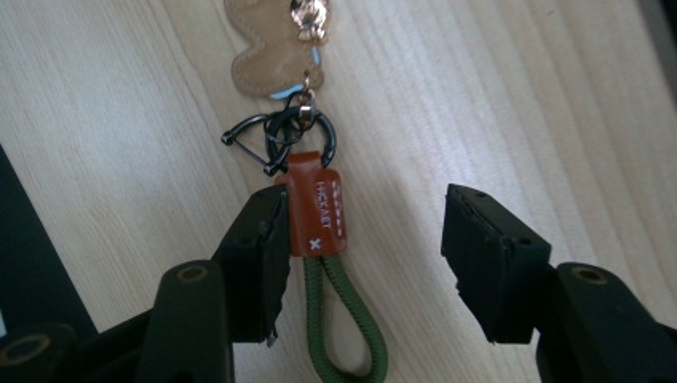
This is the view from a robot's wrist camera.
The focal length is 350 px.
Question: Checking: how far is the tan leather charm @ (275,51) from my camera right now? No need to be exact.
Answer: ~14 cm

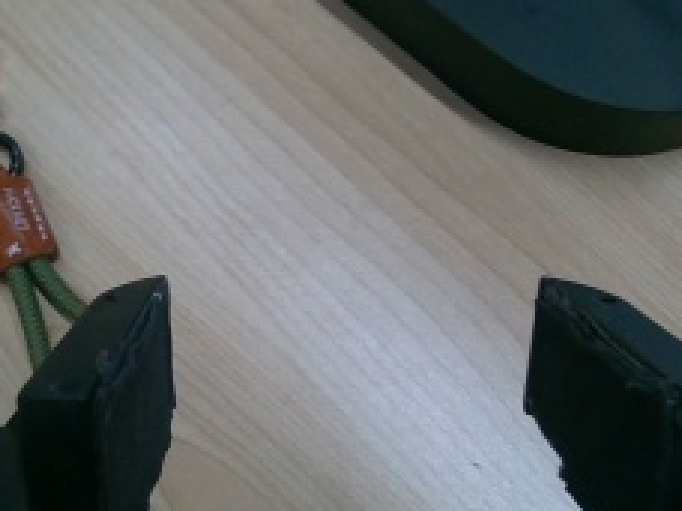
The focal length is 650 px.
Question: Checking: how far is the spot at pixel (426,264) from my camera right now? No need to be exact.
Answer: ~23 cm

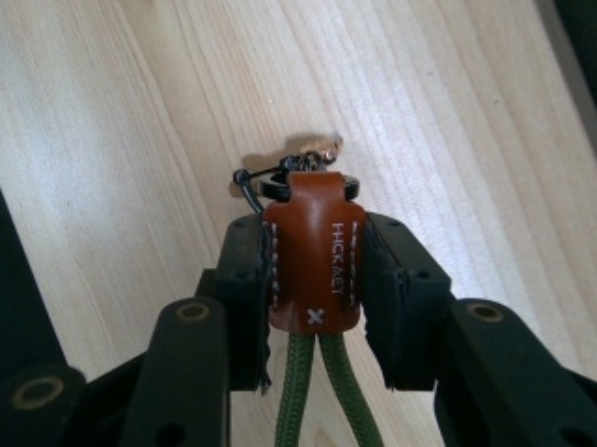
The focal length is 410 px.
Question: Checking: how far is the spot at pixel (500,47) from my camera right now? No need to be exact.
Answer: ~18 cm

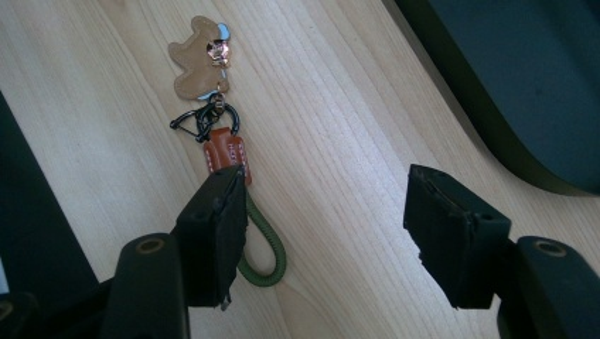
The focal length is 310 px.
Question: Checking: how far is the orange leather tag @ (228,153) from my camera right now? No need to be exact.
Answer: ~19 cm

